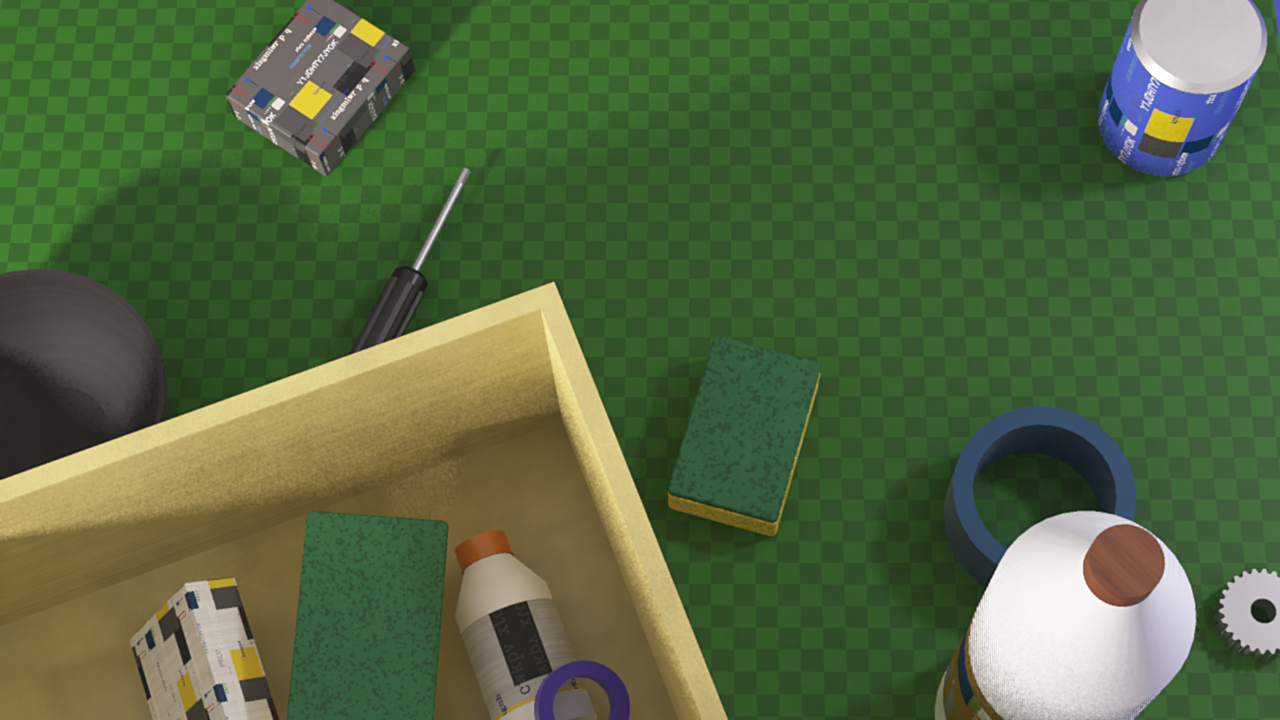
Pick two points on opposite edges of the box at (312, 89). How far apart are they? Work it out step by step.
Actual size ≈ 9.2 cm
Edges: (271, 140), (369, 23)
Size in pixels = √((369 - 271)² + (140 - 23)²) = 153 px
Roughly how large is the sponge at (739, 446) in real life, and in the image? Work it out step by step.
Actual size ≈ 10.0 cm
Edges: (718, 521), (768, 349)
Size in pixels = √((768 - 718)² + (521 - 349)²) = 179 px
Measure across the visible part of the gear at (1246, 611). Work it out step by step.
Actual size ≈ 4.5 cm
Edges: (1246, 572), (1246, 657)
Size in pixels = 657 - 572 = 85 px
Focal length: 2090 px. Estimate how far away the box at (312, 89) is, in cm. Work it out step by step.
Depth = focal length × actual size / size in pixels = 2090 × 9.2 / 153 = 125.7 cm
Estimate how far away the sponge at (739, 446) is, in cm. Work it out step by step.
Depth = focal length × actual size / size in pixels = 2090 × 10.0 / 179 = 116.8 cm
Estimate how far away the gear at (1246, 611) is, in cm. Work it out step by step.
Depth = focal length × actual size / size in pixels = 2090 × 4.5 / 85 = 110.6 cm
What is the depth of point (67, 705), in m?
1.13
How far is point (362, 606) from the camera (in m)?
1.06
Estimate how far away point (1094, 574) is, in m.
0.83
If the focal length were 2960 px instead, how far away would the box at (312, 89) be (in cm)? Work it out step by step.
Depth = focal length × actual size / size in pixels = 2960 × 9.2 / 153 = 178.0 cm
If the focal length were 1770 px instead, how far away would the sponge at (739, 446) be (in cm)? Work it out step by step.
Depth = focal length × actual size / size in pixels = 1770 × 10.0 / 179 = 98.9 cm
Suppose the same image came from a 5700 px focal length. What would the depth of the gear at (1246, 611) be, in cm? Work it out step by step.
Depth = focal length × actual size / size in pixels = 5700 × 4.5 / 85 = 301.8 cm
